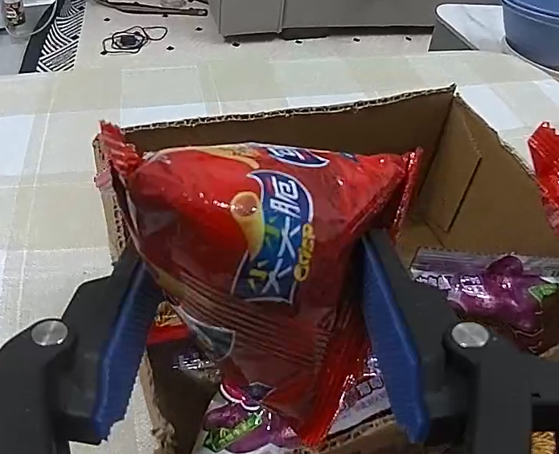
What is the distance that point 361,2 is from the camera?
1.920 meters

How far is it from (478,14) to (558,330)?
107.5 centimetres

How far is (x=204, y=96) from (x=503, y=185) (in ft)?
1.166

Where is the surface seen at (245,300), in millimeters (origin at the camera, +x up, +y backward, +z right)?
(-16, -106, -7)

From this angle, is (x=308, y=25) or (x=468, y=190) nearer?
(x=468, y=190)

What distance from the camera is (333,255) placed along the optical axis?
0.353 feet

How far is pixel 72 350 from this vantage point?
0.078m

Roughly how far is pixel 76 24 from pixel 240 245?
2.276 metres

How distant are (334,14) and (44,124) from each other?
1.738 m

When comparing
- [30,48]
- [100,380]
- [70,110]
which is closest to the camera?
[100,380]

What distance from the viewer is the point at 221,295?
0.105 m

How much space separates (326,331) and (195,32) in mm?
2158

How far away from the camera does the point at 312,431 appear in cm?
14.2

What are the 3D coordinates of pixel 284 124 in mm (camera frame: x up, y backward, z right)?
(63, -300, 3)

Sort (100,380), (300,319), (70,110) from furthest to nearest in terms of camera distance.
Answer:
(70,110) > (300,319) > (100,380)

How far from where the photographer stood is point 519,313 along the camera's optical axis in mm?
245

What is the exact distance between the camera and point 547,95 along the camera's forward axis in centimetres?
63.5

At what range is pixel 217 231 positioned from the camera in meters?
0.095

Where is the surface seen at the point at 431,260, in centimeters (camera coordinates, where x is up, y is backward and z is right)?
(-1.9, -24.5, 7.7)

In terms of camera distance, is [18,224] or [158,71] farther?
[158,71]

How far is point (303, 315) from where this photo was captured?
0.112 m

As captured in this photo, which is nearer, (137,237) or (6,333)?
(137,237)

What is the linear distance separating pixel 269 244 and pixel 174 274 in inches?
0.86
